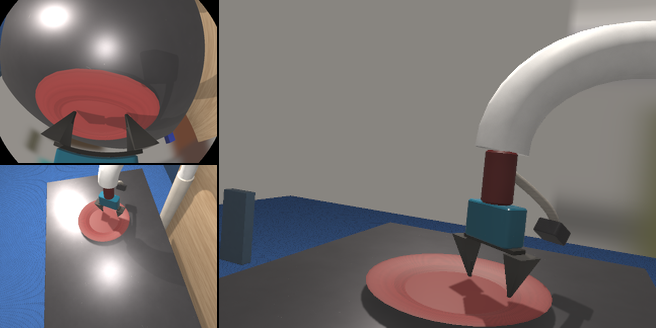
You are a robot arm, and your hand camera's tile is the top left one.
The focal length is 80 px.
Check whether the distance from the camera to the point at [154, 26] is below 0.03 m.
nope
Figure out whether the plate at [96, 102] or the point at [163, 111] is nearer the camera.
plate at [96, 102]
What's the camera's distance to the point at [122, 108], in m? Roughly is fine. Number only.
0.11
What's the camera depth reading for the point at [98, 43], in m? Roughly is fine. Number only.
0.06
How far is the point at [170, 92] from where the picture was taken, in m? Roughly is fine. Number only.
0.10
Please give distance of the point at [98, 43] from the plate at [96, 102]. (Unit: m) Roughly is fine. Number only.
0.07
the camera and the point at [143, 61] more than 0.04 m apart?
yep
Compute the depth of the point at [93, 59] in camera coordinates. (Unit: m) Roughly is fine. Number only.
0.07
